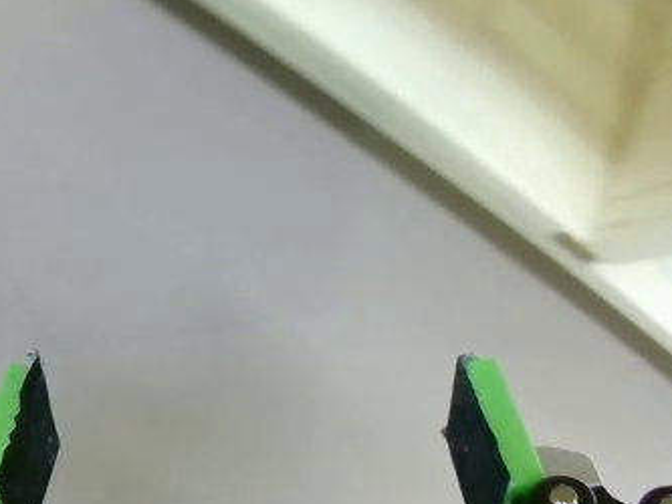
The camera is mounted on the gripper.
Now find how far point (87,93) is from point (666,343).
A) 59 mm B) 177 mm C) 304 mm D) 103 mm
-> C
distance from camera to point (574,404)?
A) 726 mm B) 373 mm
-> B
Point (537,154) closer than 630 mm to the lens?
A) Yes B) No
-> A
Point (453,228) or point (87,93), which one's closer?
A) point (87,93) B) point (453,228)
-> A
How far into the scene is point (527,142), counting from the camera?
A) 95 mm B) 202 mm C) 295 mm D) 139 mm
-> C
